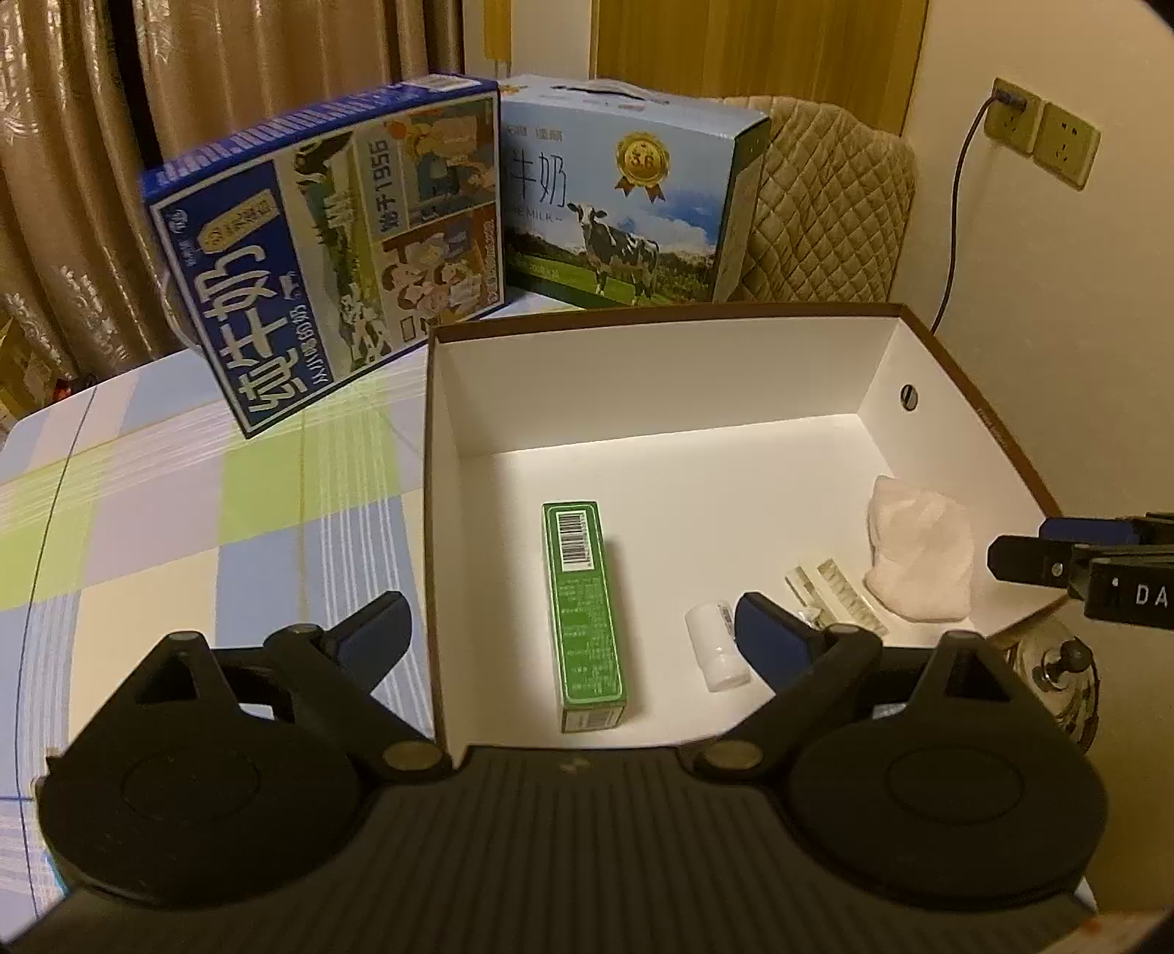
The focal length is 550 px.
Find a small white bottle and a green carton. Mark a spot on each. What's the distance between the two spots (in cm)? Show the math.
Small white bottle: at (714, 646), depth: about 28.5 cm
Green carton: at (584, 610), depth: about 26.1 cm
Gap across the image: about 7.8 cm
Depth gap = 28.5 - 26.1 = 2.4 cm
Straight-line distance = sqrt(gap across the image^2 + depth gap^2) = sqrt(7.8^2 + 2.4^2) = 8.2 cm
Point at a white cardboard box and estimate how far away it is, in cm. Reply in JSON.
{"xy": [661, 382], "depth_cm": 37.2}
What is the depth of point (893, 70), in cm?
52.5
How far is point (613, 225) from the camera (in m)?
0.445
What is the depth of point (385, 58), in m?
0.921
